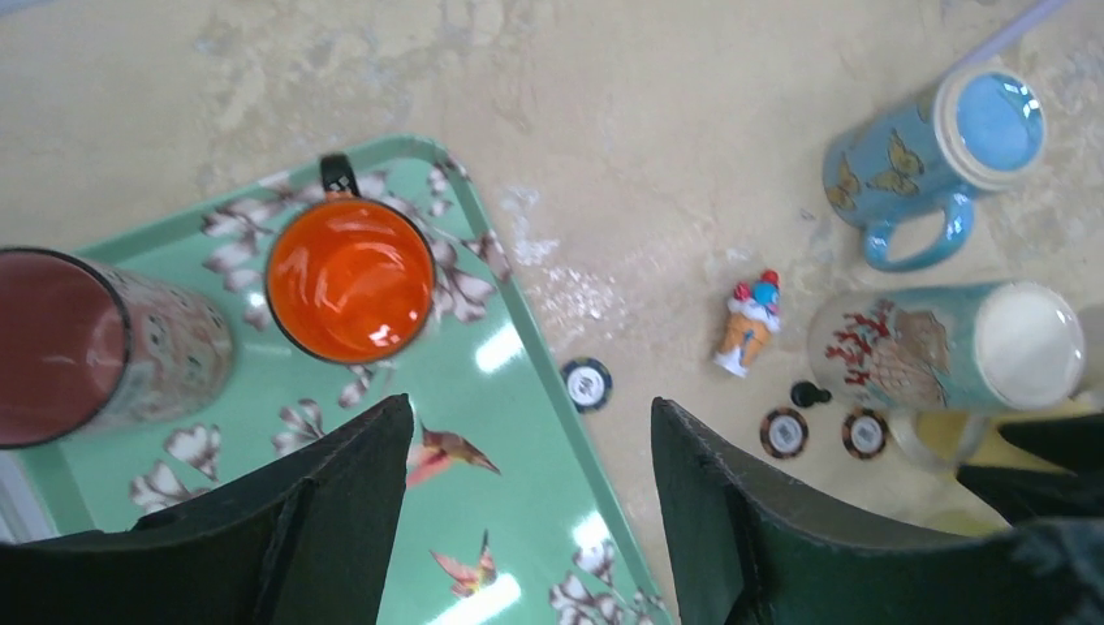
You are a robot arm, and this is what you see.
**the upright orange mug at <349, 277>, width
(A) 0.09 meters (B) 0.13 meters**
A

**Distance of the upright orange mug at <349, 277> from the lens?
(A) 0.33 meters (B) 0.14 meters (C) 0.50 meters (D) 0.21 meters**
A

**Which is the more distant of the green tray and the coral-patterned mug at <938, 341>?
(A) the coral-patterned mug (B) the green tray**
B

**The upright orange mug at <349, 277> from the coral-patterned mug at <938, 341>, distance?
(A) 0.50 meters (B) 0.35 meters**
B

